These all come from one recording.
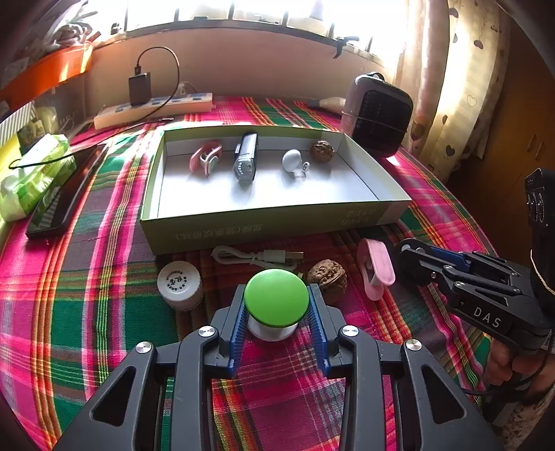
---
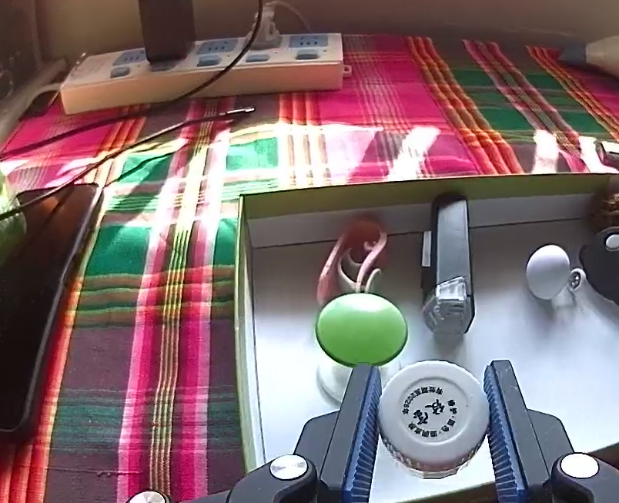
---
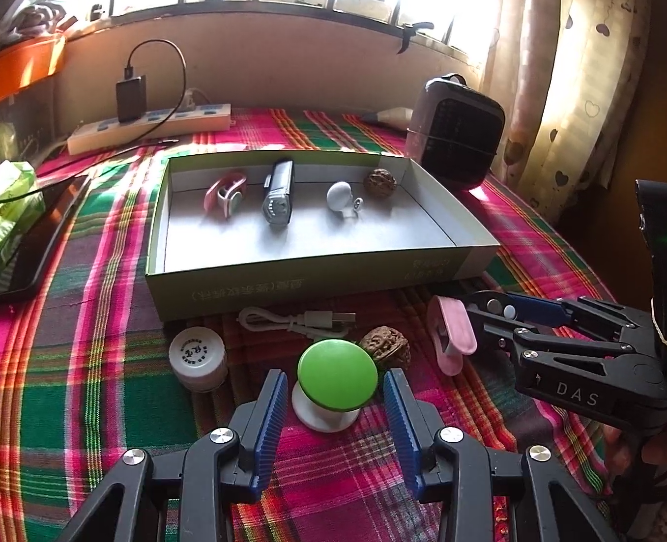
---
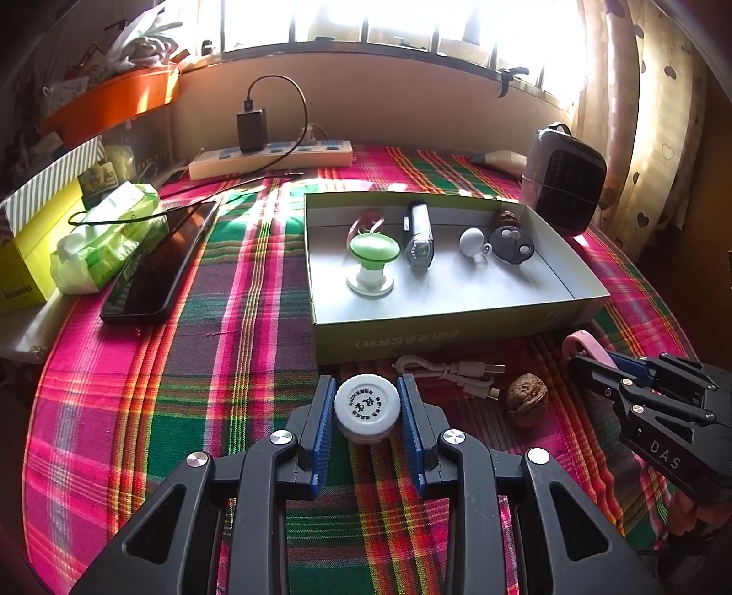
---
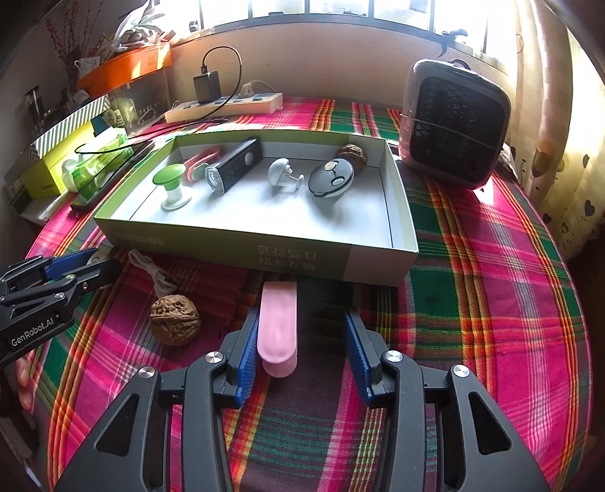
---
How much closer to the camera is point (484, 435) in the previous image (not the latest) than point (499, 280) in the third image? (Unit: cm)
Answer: 10.8
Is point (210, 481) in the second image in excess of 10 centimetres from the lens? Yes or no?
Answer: yes
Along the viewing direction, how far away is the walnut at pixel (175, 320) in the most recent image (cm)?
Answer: 10.6
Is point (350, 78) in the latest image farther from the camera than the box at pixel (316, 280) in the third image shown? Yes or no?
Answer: yes
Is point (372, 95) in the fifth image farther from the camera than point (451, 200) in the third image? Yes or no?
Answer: yes
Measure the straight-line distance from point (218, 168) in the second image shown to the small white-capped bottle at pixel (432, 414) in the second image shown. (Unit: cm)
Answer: 23.6
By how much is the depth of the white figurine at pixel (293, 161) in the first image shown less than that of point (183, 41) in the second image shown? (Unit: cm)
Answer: 15.0
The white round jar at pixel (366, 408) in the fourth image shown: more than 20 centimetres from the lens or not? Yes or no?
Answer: no
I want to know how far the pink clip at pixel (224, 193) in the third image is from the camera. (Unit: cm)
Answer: 23.0
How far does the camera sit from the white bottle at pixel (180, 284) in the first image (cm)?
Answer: 11.1
